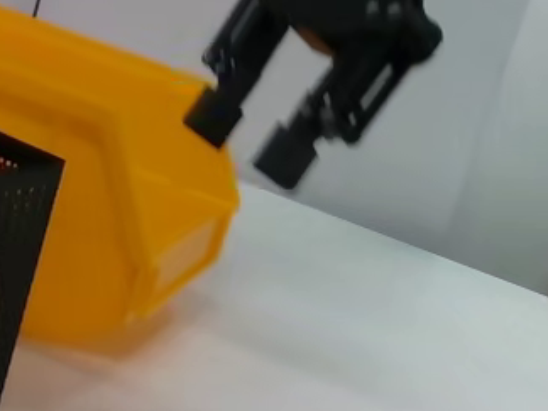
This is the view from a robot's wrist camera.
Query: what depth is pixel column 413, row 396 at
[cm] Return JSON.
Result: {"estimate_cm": 54.7}
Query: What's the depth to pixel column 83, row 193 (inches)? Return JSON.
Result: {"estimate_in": 17.7}
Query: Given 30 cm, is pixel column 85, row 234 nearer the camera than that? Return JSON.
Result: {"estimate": false}
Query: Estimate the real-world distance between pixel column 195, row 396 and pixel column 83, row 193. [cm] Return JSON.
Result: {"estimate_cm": 10.6}
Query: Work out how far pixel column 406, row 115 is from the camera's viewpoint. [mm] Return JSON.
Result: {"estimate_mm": 857}
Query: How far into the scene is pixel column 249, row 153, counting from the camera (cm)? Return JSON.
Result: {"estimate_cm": 89.3}
